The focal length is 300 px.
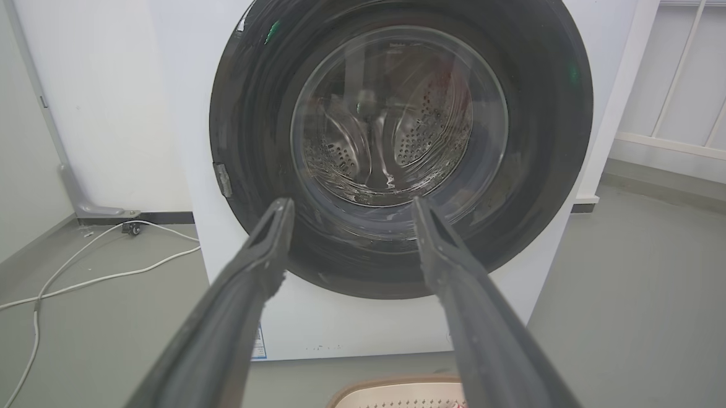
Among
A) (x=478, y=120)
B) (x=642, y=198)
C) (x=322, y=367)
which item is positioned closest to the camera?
(x=478, y=120)

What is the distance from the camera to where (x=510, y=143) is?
1.384 feet

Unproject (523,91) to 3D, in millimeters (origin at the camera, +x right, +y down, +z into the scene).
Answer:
(204, -143, 378)

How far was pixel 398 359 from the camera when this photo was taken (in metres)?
0.662

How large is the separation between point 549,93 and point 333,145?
300 millimetres

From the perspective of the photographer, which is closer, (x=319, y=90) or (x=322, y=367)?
(x=319, y=90)

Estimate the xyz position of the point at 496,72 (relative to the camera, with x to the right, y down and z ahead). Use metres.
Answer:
(0.168, -0.166, 0.374)

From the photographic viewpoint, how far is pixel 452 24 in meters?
0.345

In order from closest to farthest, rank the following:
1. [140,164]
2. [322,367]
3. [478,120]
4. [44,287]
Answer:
[478,120]
[322,367]
[44,287]
[140,164]

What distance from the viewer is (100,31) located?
78.3 centimetres

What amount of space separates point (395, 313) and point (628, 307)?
0.698m

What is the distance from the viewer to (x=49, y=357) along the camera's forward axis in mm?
642

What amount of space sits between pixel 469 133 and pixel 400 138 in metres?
0.108

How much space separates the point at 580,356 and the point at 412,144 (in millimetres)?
636

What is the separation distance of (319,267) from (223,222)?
0.162 m

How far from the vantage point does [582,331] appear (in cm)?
74.9

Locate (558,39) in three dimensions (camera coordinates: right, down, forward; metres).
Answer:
(0.225, -0.189, 0.334)

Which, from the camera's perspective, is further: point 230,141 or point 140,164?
point 140,164

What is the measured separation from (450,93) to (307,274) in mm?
349

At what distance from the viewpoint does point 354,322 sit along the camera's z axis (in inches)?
23.25

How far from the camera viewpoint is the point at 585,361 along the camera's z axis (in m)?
0.675

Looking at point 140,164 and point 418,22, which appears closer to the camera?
point 418,22

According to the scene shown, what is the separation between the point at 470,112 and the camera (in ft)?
1.481
